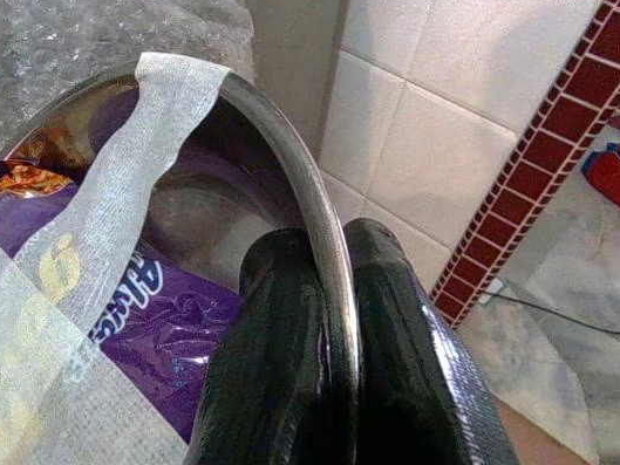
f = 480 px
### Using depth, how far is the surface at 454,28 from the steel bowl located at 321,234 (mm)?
I get 625mm.

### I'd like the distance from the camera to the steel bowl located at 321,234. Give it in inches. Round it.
Looks like 3in.

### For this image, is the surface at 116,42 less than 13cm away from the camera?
nope

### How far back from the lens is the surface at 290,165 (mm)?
It's about 86mm away.

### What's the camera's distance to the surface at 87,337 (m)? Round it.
Approximately 0.10m.

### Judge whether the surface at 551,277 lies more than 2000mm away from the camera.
nope

